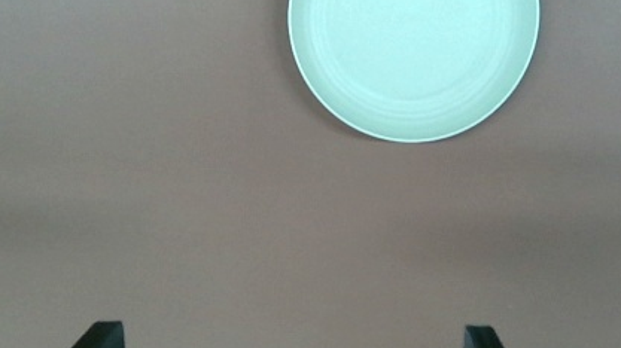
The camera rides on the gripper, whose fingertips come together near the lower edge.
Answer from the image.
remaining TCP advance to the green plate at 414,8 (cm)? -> 38.7 centimeters
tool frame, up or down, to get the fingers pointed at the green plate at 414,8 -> up
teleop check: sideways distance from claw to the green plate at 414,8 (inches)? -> right: 3.4 inches
